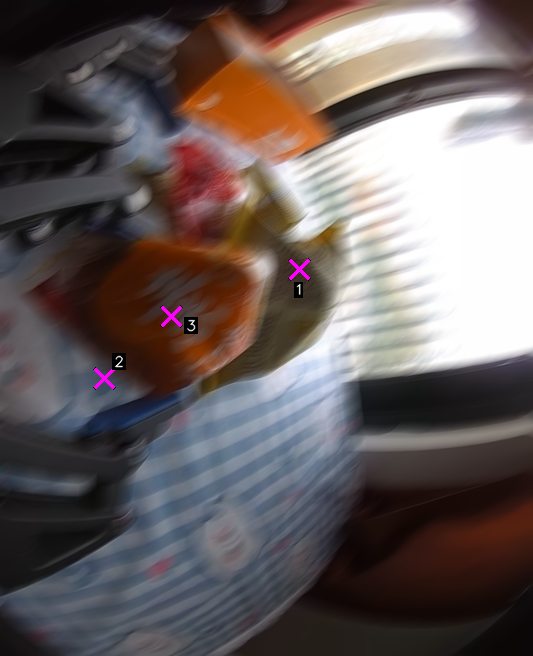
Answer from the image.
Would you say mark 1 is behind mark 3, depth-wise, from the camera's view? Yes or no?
yes
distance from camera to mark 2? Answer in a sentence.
The distance from the camera to mark 2 comes out to 15.1 cm.
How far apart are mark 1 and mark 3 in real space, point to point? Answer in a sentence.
The distance separating mark 1 and mark 3 is roughly 11.7 cm.
